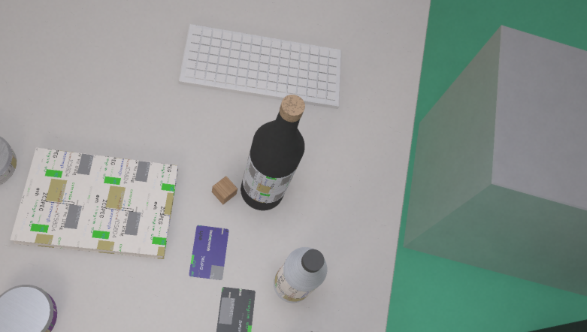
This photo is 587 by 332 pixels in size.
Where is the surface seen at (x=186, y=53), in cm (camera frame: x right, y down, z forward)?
(-20.0, -20.9, 102.0)

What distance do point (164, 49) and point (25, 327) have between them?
1.753ft

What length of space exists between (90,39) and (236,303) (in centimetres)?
55.2

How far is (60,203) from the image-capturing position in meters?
0.863

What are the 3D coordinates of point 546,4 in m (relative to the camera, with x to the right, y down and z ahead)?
(1.149, -0.731, 2.490)

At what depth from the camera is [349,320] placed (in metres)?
0.893

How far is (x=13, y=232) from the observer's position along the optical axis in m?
0.833

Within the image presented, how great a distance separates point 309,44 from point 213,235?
0.426 m

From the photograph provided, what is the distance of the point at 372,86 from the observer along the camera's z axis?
42.67 inches

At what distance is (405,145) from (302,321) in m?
0.387

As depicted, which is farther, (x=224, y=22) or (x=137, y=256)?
(x=224, y=22)

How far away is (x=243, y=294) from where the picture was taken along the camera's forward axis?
87.9 centimetres

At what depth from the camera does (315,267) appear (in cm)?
74.7

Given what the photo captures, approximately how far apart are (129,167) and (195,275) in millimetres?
210

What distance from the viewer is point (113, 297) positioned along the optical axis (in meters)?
0.842

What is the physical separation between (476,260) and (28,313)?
1470 millimetres

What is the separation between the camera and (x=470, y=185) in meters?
1.469

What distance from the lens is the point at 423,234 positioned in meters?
1.750

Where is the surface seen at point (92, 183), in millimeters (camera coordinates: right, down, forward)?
(-325, 28, 885)

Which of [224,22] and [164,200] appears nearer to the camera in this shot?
[164,200]
